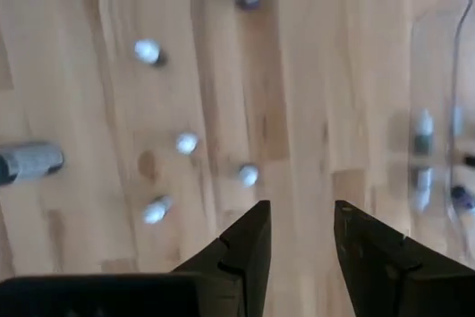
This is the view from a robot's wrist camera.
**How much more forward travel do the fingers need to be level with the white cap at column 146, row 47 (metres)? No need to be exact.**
0.18 m

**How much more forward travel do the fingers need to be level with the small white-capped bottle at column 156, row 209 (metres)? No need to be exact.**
0.15 m

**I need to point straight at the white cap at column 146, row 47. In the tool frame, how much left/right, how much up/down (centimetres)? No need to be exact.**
Left 13 cm, up 6 cm

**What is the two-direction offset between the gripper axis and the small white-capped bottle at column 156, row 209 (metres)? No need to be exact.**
Left 0.13 m, down 0.09 m

